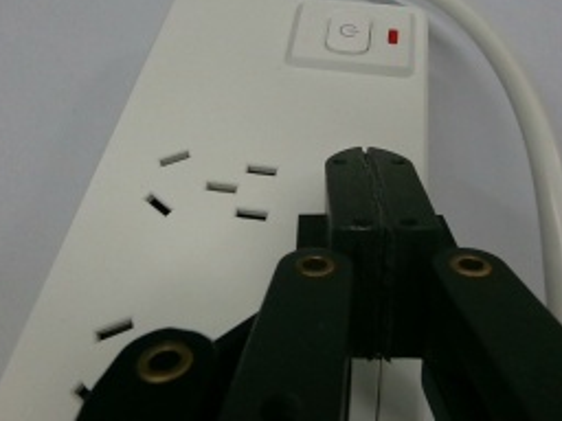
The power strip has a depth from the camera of 14.0 cm.
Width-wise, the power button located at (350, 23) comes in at 1.3 cm.
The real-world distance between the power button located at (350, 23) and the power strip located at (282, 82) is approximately 3.1 cm.
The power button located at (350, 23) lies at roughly 15.0 cm from the camera.
